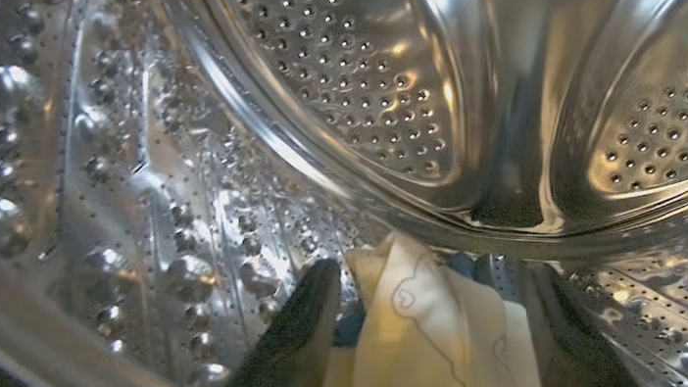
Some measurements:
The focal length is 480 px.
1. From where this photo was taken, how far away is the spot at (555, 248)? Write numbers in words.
Fourteen inches
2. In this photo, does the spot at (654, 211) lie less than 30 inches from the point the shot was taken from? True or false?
True
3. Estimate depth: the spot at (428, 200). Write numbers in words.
Fifteen inches
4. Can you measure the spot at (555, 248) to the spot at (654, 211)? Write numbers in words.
Three inches
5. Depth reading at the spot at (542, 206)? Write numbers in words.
Fourteen inches
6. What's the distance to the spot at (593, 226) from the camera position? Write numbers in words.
Fourteen inches
